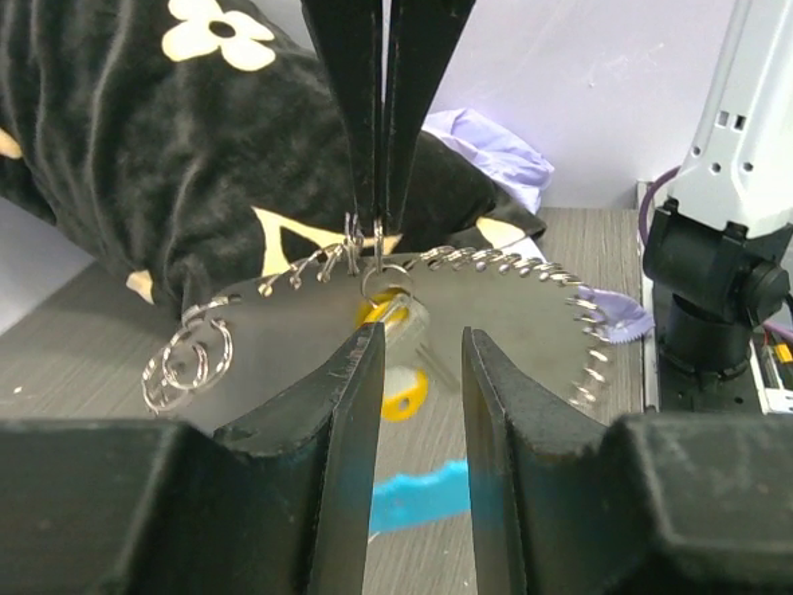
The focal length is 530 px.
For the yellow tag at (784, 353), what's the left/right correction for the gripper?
Right 30.3 cm.

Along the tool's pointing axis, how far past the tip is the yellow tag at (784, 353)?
14.8 cm.

